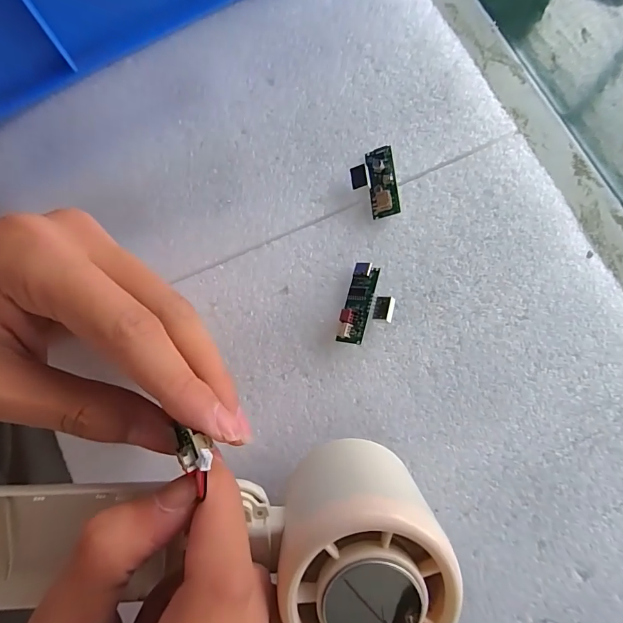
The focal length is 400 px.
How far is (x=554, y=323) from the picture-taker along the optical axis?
0.197m

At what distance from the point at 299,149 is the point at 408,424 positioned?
15.0 cm

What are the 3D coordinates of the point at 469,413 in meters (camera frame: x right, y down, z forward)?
(0.073, 0.047, 0.186)

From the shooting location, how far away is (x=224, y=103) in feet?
0.714

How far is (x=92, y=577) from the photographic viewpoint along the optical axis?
4.31 inches

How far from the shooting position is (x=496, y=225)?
0.206m

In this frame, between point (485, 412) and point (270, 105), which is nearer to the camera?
point (485, 412)

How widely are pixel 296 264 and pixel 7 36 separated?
0.586 ft

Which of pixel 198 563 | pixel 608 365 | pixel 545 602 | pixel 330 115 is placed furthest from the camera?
pixel 330 115

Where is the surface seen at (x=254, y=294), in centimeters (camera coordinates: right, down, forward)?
(-2.8, -0.8, 19.5)

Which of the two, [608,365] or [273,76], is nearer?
[608,365]

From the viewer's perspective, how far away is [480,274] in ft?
0.663

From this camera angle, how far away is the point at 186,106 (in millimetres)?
218

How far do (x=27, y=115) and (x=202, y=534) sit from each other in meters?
0.232

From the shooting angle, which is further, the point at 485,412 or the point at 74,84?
the point at 74,84

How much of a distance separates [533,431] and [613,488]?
43 mm

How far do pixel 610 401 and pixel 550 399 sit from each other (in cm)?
2.9

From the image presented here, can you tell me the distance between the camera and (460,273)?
7.93 inches

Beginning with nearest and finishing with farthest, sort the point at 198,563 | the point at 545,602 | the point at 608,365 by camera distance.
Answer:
the point at 198,563
the point at 545,602
the point at 608,365

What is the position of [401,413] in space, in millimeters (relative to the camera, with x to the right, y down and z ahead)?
(42, 47, 185)

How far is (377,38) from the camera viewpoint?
0.232 m

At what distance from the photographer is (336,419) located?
0.184m

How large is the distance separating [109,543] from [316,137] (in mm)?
199
